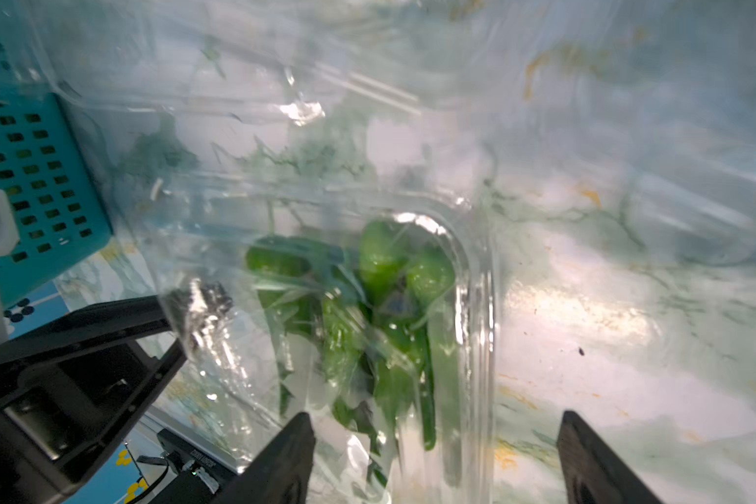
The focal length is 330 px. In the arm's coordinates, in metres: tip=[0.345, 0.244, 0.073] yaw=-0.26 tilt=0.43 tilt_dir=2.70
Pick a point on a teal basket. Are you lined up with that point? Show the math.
Teal basket: at (37, 160)
Where the gripper would land: (482, 312)
Error right in the picture: about -0.327 m
Error up in the picture: about 0.044 m
Picture right, in the arm's axes = (cos(yaw), sin(yaw)) = (cos(-0.26), sin(-0.26)) = (0.966, -0.257)
Picture up, in the arm's axes = (-sin(yaw), cos(yaw)) = (0.257, 0.966)
Move = error right * picture right + error up * picture up = -0.327 * (0.966, -0.257) + 0.044 * (0.257, 0.966) = (-0.305, 0.127) m
Target = tip + move = (0.345, 0.244) + (-0.305, 0.127) = (0.040, 0.371) m
Distance to move = sqrt((-0.305)^2 + 0.127^2) = 0.330 m
Lined up (within 0.02 m)? 0.330 >= 0.02, so no
